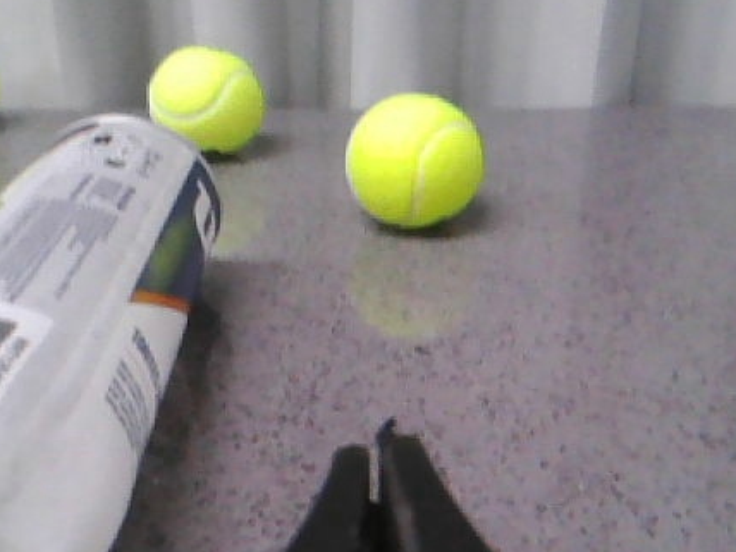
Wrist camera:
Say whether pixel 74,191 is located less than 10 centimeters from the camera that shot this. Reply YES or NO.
NO
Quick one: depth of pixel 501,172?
roughly 50.2 centimeters
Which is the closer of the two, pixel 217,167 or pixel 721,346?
pixel 721,346
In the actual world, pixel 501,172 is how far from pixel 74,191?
roughly 29.6 centimeters
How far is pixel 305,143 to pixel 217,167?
roughly 7.2 centimeters
